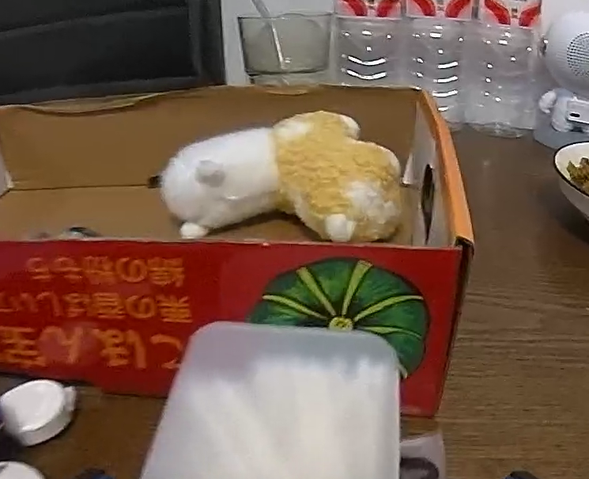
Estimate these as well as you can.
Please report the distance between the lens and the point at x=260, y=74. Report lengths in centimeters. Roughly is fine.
Maybe 54 centimeters.
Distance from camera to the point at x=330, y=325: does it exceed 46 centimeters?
No.
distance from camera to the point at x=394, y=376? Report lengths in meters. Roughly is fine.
0.14 meters.
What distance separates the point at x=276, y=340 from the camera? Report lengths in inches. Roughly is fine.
Roughly 6 inches from the viewpoint.
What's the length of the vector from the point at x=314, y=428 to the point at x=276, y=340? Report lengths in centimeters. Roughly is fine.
Somewhere around 3 centimeters.
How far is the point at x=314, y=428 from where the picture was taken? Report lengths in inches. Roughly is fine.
It's about 5 inches away.
